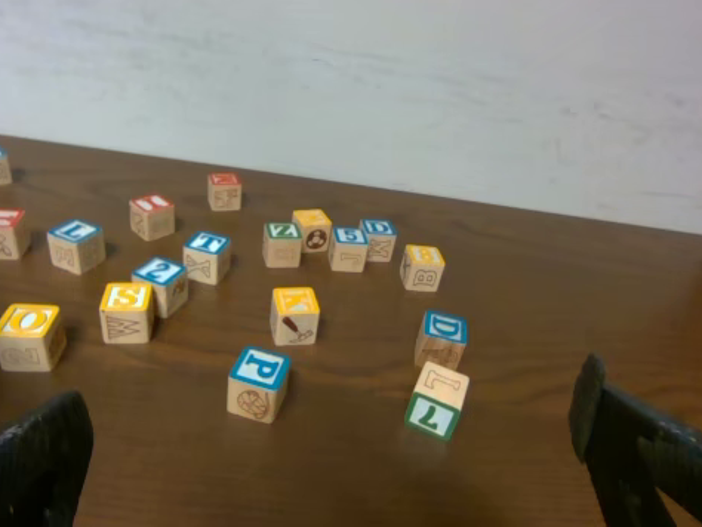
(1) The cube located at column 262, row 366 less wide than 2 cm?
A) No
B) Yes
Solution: A)
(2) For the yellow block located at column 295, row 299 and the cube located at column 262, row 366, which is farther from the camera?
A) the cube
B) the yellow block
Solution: B)
